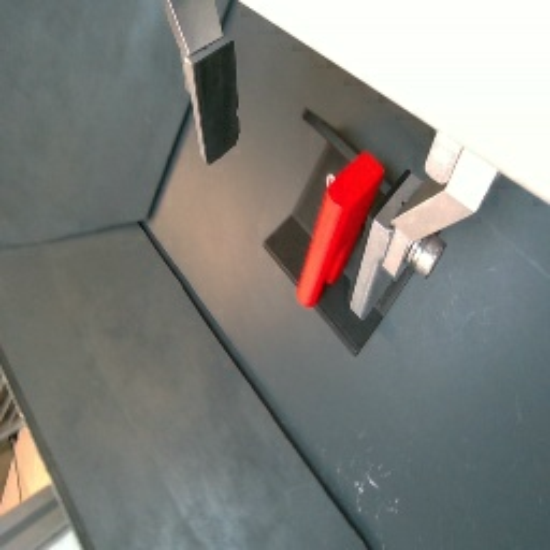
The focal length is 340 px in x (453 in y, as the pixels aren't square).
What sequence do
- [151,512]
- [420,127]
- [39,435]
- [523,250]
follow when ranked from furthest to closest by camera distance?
[39,435] > [151,512] > [420,127] > [523,250]

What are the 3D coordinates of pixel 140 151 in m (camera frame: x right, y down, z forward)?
(-0.160, -0.116, 0.417)

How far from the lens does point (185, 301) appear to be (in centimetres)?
42.4

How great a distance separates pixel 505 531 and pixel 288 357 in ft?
0.72

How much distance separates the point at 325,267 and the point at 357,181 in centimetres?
5.9

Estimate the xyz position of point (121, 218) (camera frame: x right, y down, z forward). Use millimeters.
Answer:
(-199, -58, 451)

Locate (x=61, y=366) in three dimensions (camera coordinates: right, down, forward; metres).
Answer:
(-0.246, 0.082, 0.395)

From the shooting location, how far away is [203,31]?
0.14 m

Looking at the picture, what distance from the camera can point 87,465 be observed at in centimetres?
35.8

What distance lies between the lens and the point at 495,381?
0.28 meters

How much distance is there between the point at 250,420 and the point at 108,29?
357 millimetres

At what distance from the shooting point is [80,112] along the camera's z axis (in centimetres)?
39.2

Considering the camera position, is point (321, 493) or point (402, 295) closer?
point (402, 295)

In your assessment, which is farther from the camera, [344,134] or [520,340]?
[344,134]

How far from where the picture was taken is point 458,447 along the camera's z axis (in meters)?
0.29

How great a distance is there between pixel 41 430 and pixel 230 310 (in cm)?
23.2

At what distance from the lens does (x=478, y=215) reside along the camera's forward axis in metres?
0.27

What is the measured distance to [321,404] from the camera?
35.6 cm

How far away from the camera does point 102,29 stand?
0.36 meters

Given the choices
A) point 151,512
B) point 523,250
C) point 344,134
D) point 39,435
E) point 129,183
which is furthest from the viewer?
point 129,183

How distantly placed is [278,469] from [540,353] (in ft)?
0.82

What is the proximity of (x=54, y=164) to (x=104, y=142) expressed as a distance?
67mm

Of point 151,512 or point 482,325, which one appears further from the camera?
point 151,512
